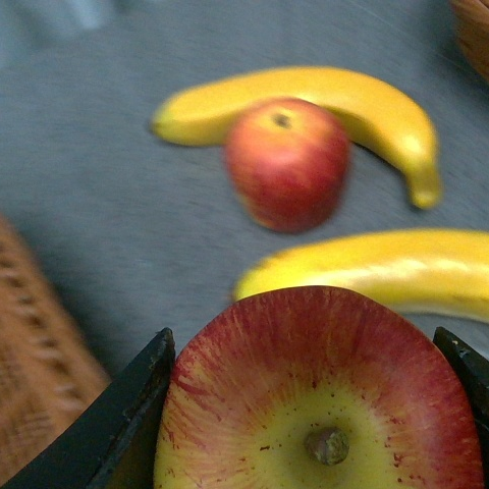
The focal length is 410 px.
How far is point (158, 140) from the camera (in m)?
0.304
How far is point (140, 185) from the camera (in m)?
0.281
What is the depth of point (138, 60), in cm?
36.5
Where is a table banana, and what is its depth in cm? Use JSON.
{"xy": [380, 117], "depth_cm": 24.2}
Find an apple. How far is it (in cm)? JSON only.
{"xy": [308, 387], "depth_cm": 7.4}
